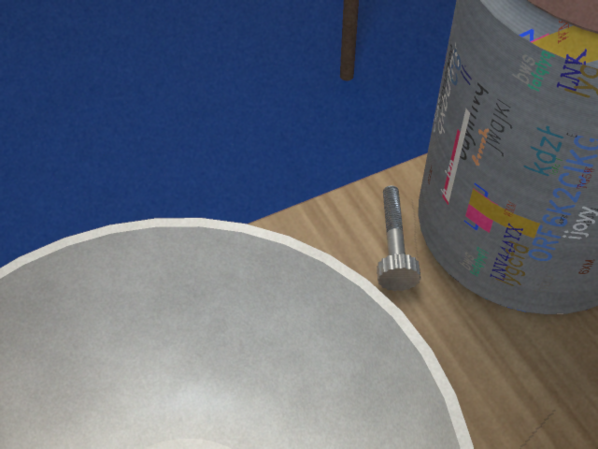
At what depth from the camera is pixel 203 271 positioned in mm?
219

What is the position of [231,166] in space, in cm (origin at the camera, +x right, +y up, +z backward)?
(-12.3, 10.4, -137.6)

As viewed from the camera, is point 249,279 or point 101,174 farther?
point 101,174

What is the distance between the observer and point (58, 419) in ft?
0.72

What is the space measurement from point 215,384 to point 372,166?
1169 mm

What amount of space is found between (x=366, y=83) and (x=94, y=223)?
59.7cm

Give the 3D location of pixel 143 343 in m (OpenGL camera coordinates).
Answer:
(-0.046, -0.036, -0.226)

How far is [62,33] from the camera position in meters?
1.61

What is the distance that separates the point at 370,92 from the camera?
4.904 feet

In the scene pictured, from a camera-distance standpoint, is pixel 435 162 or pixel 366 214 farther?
pixel 366 214

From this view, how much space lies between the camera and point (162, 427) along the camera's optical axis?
225 mm

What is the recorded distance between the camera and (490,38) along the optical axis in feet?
0.61

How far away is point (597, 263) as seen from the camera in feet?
0.74

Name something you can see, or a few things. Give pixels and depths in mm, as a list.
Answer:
- bolt (396, 264): 249 mm

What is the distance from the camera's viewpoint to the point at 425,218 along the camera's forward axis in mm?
260

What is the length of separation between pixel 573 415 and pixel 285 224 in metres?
0.12

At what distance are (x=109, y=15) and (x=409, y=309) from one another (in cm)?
153.8

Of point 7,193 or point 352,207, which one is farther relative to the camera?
point 7,193
